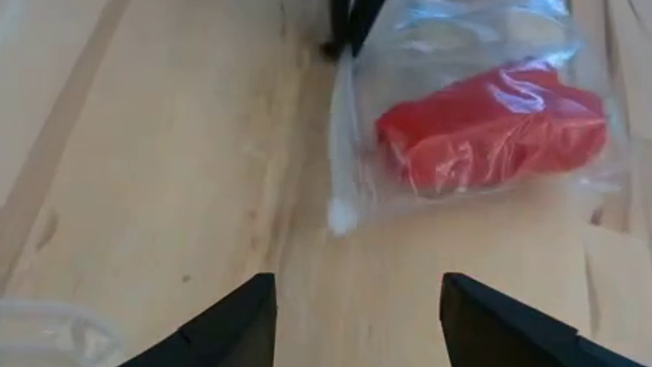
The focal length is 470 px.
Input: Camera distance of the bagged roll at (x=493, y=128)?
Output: around 21.8 cm
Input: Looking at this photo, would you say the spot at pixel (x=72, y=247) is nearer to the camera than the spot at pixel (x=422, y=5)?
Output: yes
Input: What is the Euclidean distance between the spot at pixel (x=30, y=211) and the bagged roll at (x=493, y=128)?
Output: around 20.5 cm
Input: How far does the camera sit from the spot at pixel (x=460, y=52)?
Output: around 29.3 cm
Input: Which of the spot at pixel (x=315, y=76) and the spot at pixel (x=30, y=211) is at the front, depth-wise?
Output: the spot at pixel (x=30, y=211)
